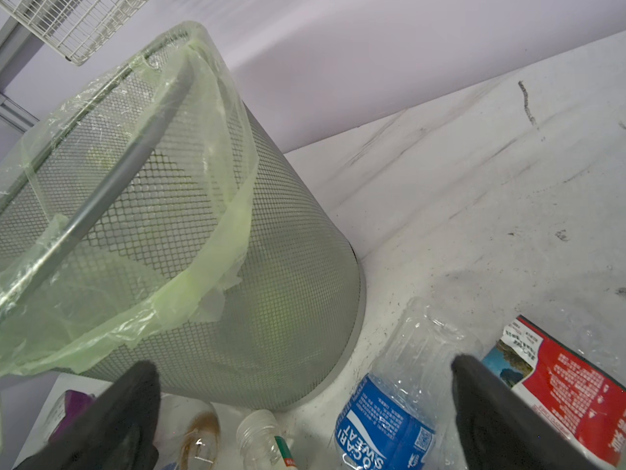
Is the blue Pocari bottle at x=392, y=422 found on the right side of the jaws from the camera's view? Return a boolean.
True

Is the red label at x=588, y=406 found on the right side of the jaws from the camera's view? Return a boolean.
True

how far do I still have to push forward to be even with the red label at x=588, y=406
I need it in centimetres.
About 5.6 cm along the axis.

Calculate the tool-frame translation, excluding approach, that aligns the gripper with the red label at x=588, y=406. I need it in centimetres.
Aligning the claw with the red label at x=588, y=406 in the gripper frame takes 16.5 cm to the right and 10.2 cm down.

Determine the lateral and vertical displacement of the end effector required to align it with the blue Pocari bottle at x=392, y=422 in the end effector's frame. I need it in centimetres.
The gripper should go 6.3 cm to the right and 15.3 cm down.

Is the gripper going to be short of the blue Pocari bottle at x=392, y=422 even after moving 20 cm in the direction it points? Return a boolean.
False

